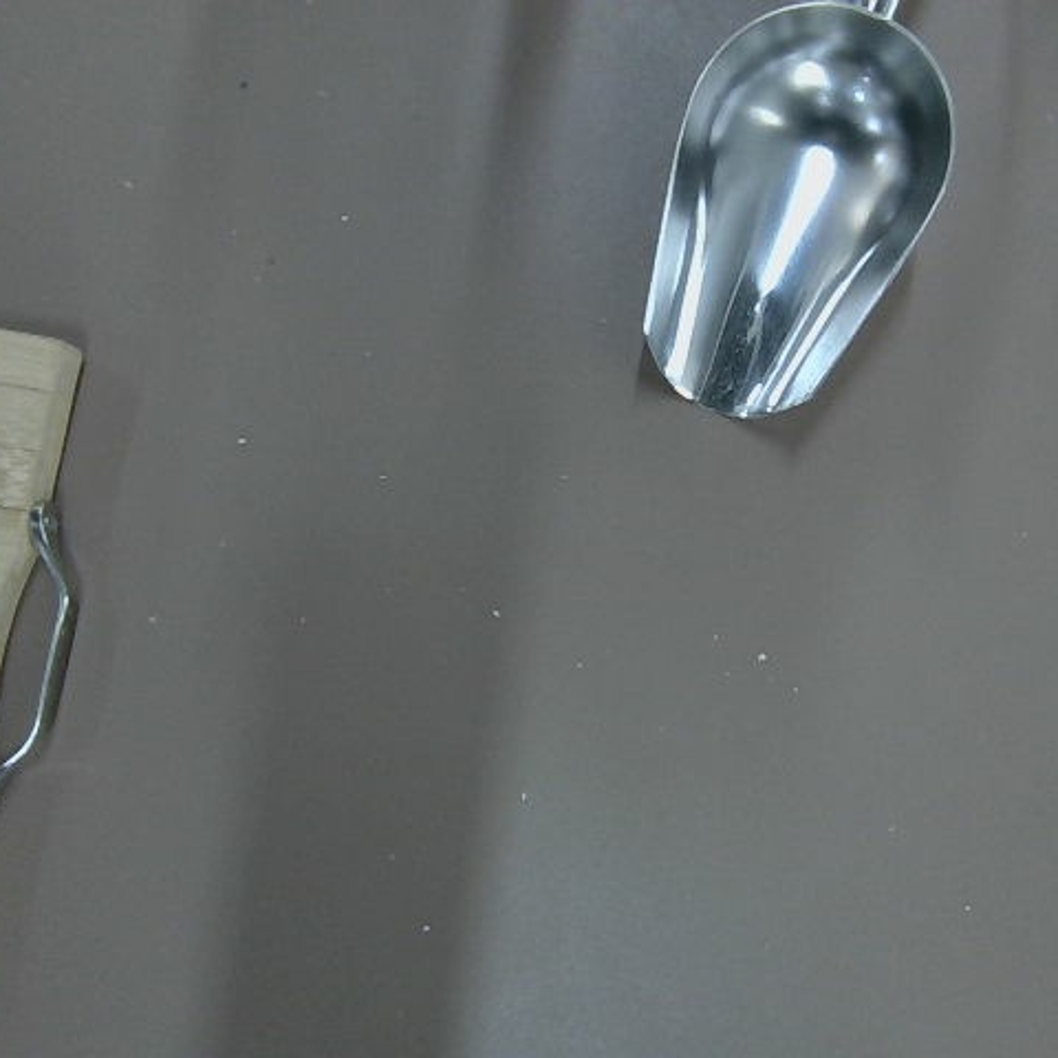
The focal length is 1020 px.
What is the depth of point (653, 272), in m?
0.40
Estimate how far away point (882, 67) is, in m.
0.37
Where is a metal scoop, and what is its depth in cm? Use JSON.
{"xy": [801, 210], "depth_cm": 38.1}
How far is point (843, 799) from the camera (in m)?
0.38
